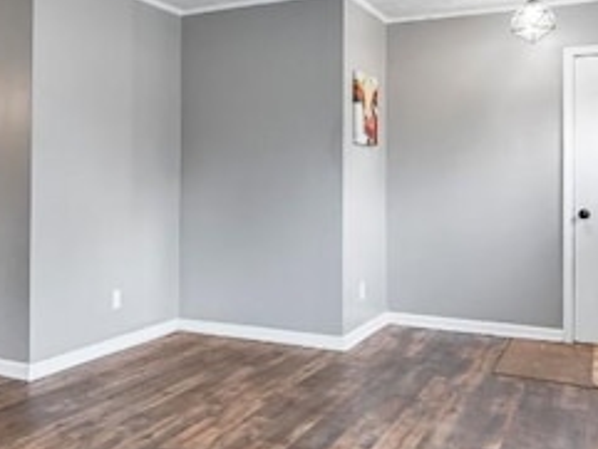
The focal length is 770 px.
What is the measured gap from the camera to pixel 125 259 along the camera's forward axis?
5.17 metres

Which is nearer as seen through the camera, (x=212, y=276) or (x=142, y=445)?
(x=142, y=445)

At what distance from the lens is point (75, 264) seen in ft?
15.2

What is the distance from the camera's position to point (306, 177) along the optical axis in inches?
214

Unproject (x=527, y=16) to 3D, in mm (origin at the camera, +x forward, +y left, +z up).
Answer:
(5302, -1443, 1367)

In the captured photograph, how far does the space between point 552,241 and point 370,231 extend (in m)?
1.25

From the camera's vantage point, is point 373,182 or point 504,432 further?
point 373,182

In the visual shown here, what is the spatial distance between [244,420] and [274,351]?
1.50 m

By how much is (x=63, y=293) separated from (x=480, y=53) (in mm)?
3560

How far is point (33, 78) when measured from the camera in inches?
165

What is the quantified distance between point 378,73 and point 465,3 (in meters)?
0.79

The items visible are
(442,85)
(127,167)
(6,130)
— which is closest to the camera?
(6,130)

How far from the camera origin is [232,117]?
565cm

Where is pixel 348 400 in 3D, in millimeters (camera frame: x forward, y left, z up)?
(4189, -233, -917)

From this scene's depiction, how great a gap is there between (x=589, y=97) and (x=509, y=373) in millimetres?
2106

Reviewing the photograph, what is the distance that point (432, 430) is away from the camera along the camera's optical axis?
12.4 feet

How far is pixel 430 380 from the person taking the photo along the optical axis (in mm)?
4677

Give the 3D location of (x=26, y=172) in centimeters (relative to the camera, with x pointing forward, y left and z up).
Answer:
(421, 157, 30)

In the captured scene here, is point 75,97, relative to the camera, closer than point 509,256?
Yes

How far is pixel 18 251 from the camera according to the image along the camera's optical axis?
4.26m

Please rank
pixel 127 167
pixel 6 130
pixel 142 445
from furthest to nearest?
pixel 127 167 > pixel 6 130 > pixel 142 445

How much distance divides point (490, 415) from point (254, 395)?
1.17 m

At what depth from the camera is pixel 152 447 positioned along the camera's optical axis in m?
3.31
